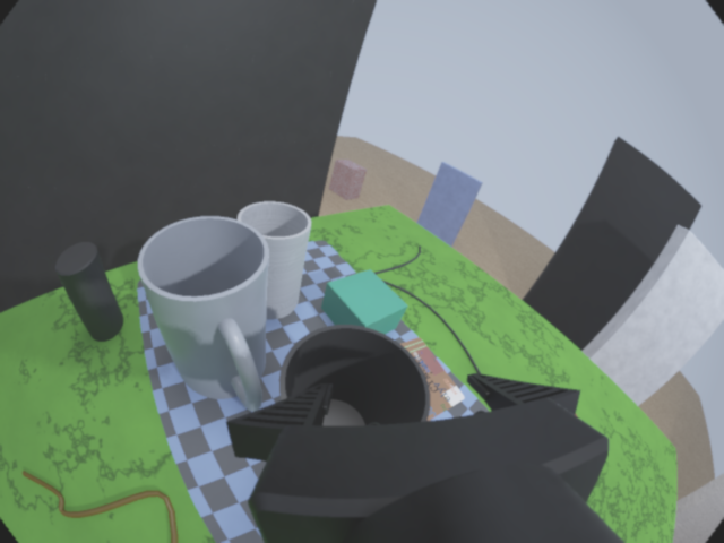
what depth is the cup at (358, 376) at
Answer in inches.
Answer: It's roughly 7.5 inches from the lens.
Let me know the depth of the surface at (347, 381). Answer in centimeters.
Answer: About 19.5 centimeters from the camera.
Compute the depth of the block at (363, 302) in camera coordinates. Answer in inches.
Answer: Close to 10.2 inches.
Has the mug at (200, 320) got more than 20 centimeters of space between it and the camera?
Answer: nope
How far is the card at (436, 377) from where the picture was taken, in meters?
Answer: I'd say 0.255 meters.
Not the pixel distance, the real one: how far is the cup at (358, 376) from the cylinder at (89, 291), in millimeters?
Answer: 230 millimeters or so.
